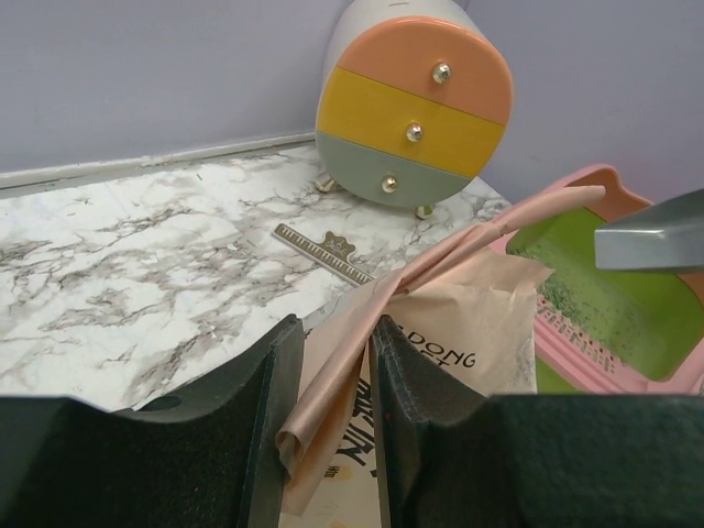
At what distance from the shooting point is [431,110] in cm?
50.4

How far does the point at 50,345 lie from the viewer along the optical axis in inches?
13.47

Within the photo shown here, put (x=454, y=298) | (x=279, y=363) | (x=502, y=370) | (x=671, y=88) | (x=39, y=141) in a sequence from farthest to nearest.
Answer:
(x=671, y=88) → (x=39, y=141) → (x=502, y=370) → (x=454, y=298) → (x=279, y=363)

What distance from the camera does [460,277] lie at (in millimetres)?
164

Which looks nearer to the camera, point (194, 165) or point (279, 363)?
point (279, 363)

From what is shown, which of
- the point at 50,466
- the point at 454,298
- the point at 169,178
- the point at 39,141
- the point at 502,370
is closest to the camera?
the point at 50,466

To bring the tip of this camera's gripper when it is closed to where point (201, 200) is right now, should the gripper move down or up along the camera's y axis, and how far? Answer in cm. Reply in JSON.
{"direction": "up", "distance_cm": 10.1}

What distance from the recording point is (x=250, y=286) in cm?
45.1

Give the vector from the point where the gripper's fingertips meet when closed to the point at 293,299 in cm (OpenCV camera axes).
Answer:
(-5.9, 1.3, 30.9)

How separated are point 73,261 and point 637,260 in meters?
0.547

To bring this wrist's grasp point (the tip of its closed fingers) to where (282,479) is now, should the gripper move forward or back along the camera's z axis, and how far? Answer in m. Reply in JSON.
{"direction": "back", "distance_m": 0.045}

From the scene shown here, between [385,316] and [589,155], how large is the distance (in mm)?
692

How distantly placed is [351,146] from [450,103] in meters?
0.128

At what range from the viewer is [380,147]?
53.7 cm

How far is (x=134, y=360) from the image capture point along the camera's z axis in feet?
1.173

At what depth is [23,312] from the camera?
35.3 centimetres

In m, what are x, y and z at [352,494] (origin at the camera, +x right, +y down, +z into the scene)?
(-0.002, 0.099, 0.190)

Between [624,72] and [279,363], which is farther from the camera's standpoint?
[624,72]

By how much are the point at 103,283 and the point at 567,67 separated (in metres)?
0.710

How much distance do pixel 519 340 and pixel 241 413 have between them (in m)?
0.144

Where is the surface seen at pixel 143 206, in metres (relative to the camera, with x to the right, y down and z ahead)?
(-0.236, -0.070, 0.475)

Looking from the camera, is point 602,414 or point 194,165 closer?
point 602,414

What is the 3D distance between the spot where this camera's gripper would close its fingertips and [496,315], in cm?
6.9

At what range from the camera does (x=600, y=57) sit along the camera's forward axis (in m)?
0.636

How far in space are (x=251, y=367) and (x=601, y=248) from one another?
0.460 meters

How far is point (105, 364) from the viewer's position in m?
0.346

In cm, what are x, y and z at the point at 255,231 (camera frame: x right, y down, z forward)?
(-11.8, -4.5, 50.7)
